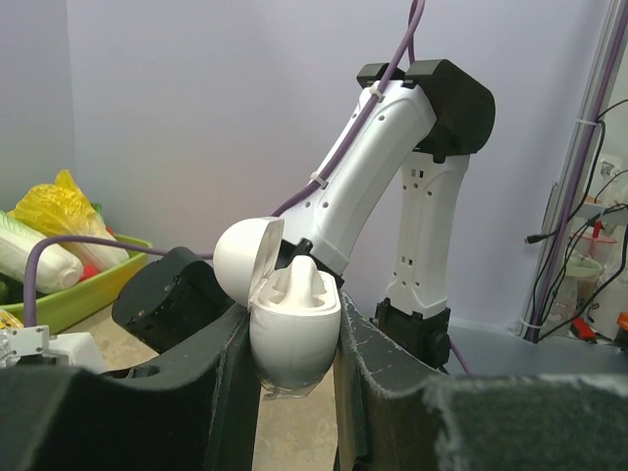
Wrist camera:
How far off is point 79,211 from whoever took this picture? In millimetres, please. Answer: 646
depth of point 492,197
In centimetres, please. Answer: 72
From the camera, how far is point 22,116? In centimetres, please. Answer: 73
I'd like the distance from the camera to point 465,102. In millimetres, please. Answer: 352
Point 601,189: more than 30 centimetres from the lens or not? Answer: yes
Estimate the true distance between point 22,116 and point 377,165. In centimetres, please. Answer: 76
